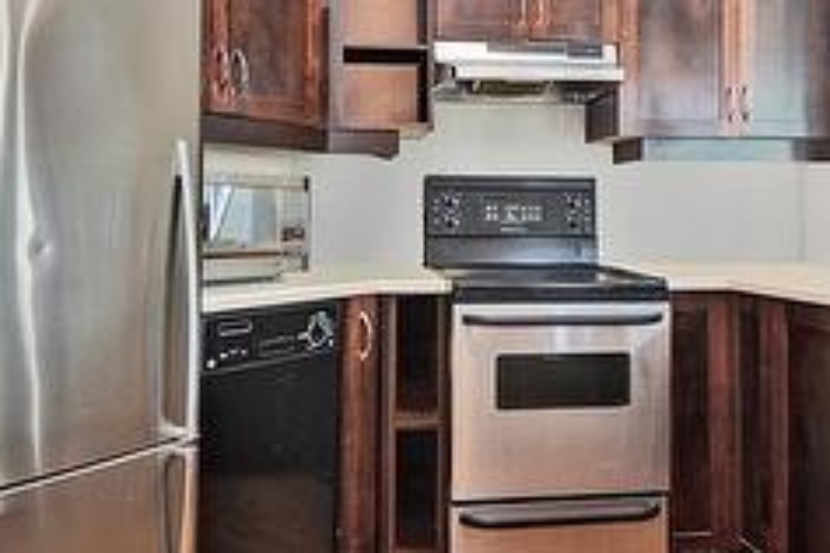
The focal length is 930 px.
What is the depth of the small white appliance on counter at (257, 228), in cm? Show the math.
Edge pixels: (202, 228), (310, 228)
Physical span ≈ 27.1 cm
Apparent span = 310 - 202 = 108 px
Depth = focal length · physical span / apparent span = 930 · 27.1 / 108 = 233.4 cm
